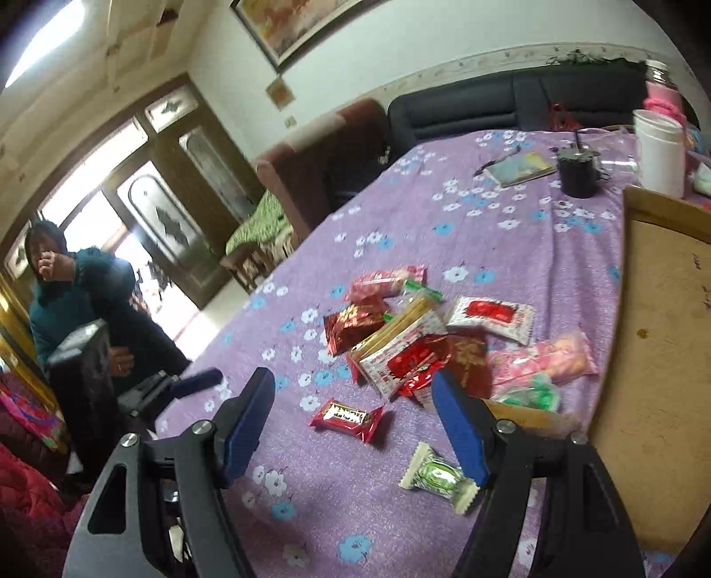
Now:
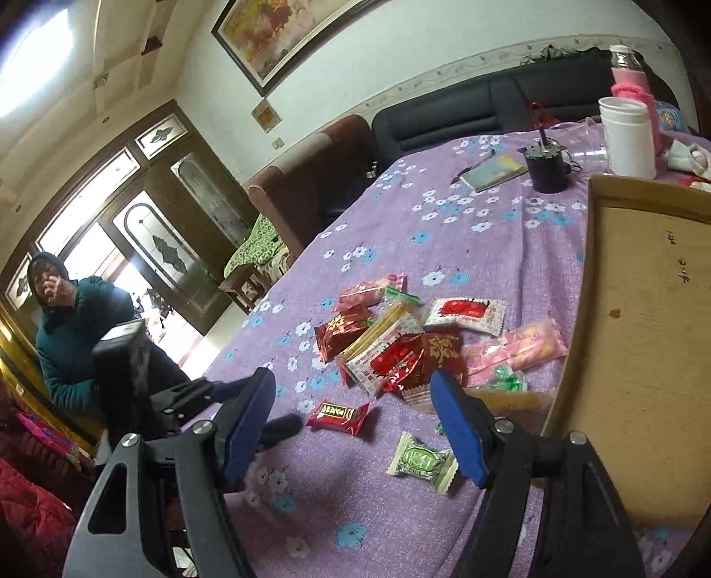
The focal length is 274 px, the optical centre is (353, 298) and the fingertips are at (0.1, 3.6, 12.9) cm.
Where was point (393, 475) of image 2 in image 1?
[406, 488]
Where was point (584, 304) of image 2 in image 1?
[616, 321]
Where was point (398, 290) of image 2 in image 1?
[418, 283]
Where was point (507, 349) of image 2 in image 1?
[537, 361]
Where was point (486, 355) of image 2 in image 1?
[515, 365]
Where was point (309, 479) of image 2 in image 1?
[310, 483]
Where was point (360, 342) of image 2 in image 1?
[376, 338]
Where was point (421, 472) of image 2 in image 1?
[440, 490]
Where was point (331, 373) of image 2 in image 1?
[339, 368]
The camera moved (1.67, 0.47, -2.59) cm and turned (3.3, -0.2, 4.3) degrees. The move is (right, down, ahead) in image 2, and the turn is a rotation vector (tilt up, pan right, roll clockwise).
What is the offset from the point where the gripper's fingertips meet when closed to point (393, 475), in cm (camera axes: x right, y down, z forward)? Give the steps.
Same point in image 1: (406, 488)
Lens distortion: too large to triangulate
Estimated depth ≈ 17.0 cm
Right of the camera ≈ 3.0 cm
Down from the camera ≈ 13.0 cm
Offset = (right, down, depth) - fingertips = (3.0, 13.0, 17.0) - (0.1, 3.6, 12.9) = (2.9, 9.4, 4.1) cm
Between the fingers? no
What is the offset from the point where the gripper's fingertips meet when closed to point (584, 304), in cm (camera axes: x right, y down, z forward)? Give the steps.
Same point in image 1: (616, 321)
Lens distortion: too large to triangulate
Estimated depth ≈ 14.5 cm
Right of the camera ≈ 16.7 cm
Down from the camera ≈ 0.4 cm
Offset = (right, down, depth) - fingertips = (16.7, 0.4, 14.5) - (0.1, 3.6, 12.9) = (16.6, -3.2, 1.6) cm
Between the fingers? no
